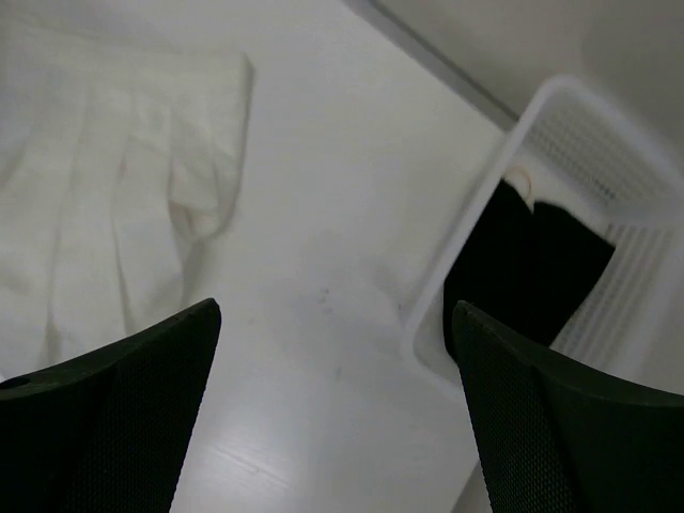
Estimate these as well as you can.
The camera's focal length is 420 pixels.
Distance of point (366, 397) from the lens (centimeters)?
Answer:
About 49.9cm
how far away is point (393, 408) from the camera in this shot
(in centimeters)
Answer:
About 51.0cm
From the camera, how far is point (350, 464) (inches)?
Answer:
About 19.6in
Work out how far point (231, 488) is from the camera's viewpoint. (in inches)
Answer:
About 18.1in
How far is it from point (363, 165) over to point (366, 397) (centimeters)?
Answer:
About 27.3cm
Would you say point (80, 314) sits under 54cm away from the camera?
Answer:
Yes
